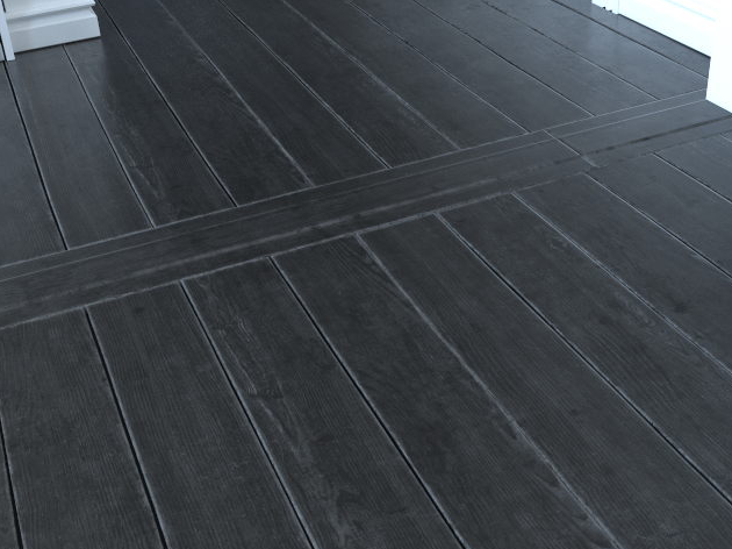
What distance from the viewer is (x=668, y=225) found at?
6.33ft

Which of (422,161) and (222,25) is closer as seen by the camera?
(422,161)

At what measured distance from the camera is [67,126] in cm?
245

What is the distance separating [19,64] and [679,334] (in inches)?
78.4

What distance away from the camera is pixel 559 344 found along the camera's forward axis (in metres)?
1.65

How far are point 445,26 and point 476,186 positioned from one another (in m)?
0.94

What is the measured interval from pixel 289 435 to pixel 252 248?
0.52 metres

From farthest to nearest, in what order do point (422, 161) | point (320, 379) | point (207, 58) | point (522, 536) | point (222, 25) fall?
point (222, 25)
point (207, 58)
point (422, 161)
point (320, 379)
point (522, 536)

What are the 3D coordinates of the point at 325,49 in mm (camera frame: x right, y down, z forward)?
(-110, -617, 2772)

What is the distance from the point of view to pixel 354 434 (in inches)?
59.0

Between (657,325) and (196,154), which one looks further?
(196,154)

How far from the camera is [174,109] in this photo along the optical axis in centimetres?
249

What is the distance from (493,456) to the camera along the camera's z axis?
1.45 meters

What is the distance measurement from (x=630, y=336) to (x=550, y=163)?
0.59 meters

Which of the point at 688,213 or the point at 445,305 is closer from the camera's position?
the point at 445,305

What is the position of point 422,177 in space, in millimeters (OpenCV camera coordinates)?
(117, -202, 2122)

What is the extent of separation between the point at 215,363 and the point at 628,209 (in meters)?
0.86

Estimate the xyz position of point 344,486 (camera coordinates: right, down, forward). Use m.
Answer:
(-0.03, 0.29, 1.41)

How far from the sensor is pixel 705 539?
131cm

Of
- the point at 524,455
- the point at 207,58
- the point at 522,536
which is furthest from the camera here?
the point at 207,58

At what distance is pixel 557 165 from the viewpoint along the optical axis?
2140 mm

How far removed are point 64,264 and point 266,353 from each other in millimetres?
496

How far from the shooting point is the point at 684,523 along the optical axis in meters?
1.34
